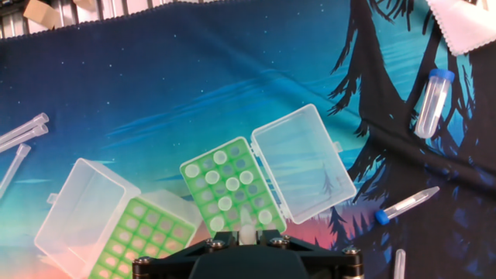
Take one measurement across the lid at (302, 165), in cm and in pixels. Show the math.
Physical size: about 15.8 cm
Edges: (279, 118), (324, 209)
Size in the image = sqrt((324 - 279)^2 + (209 - 118)^2) = 102 px
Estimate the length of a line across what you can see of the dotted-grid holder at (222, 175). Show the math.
Physical size: about 8.5 cm
Edges: (200, 212), (265, 182)
Size in the image = sqrt((265 - 200)^2 + (212 - 182)^2) = 72 px
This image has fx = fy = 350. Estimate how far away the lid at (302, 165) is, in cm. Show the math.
Depth = focal length * physical size / size in the image = 350 * 15.8 / 102 = 54.2 cm
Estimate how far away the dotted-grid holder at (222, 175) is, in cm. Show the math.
Depth = focal length * physical size / size in the image = 350 * 8.5 / 72 = 41.3 cm
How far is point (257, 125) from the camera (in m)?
0.549
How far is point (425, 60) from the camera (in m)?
0.550
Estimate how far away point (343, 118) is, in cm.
54.1
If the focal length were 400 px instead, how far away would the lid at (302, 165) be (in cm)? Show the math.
Depth = focal length * physical size / size in the image = 400 * 15.8 / 102 = 62.0 cm
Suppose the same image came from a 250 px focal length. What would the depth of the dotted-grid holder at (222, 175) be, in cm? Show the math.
Depth = focal length * physical size / size in the image = 250 * 8.5 / 72 = 29.5 cm
